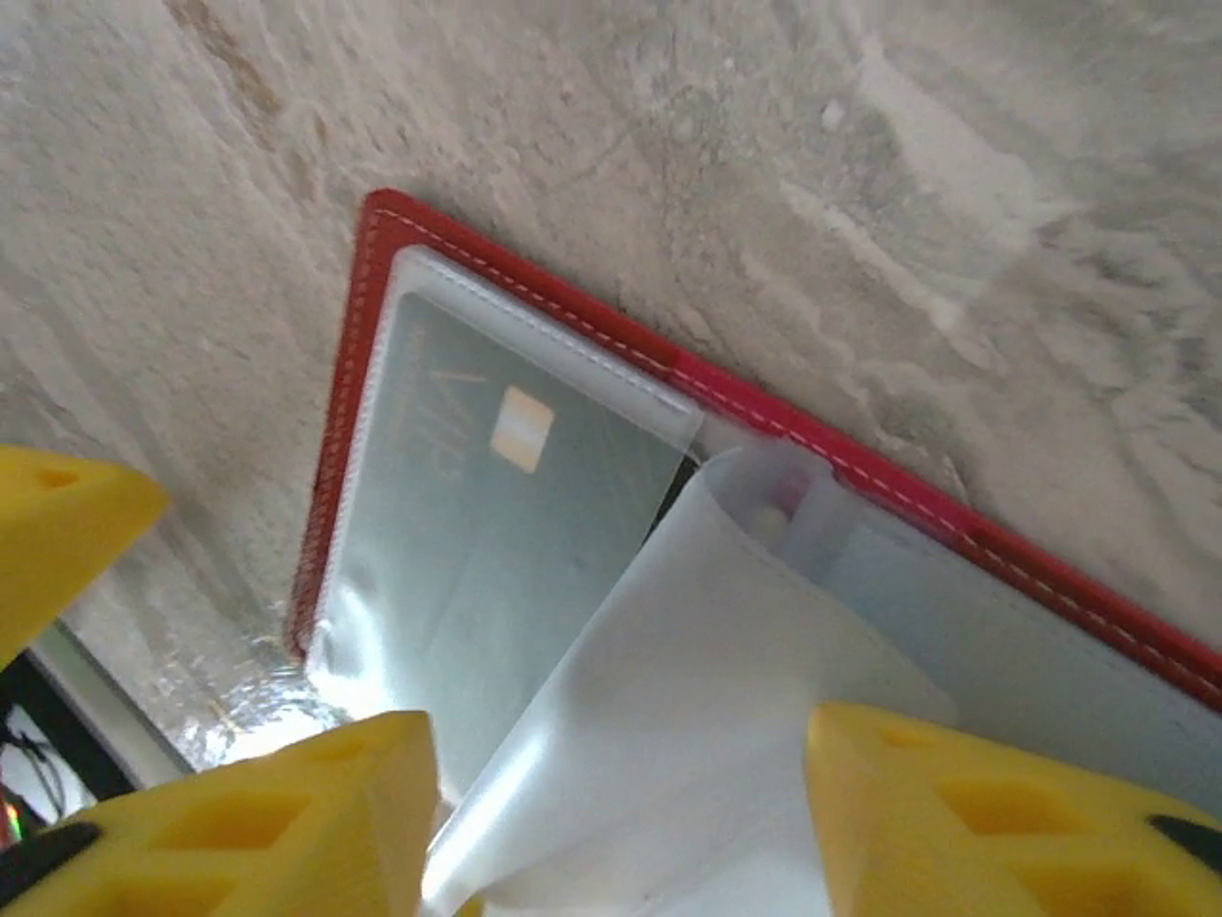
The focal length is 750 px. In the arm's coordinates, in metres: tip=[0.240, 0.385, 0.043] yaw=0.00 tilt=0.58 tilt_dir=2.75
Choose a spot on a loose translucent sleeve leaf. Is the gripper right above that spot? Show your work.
Loose translucent sleeve leaf: at (688, 707)
Going straight down, the gripper lands at: (657, 705)
Error right in the image ≈ 0.004 m
Error up in the image ≈ 0.000 m
Image right, in the arm's axes = (cos(yaw), sin(yaw)) = (cos(0.00), sin(0.00)) = (1.000, 0.000)
Image up, in the arm's axes = (-sin(yaw), cos(yaw)) = (0.000, 1.000)
Move = error right * image right + error up * image up = 0.004 * (1.000, 0.000) + 0.000 * (0.000, 1.000) = (0.004, 0.000) m
Target = tip + move = (0.240, 0.385) + (0.004, 0.000) = (0.244, 0.385) m
Distance to move = sqrt(0.004^2 + 0.000^2) = 0.004 m
Lined up (within 0.02 m)? 0.004 < 0.02, so yes
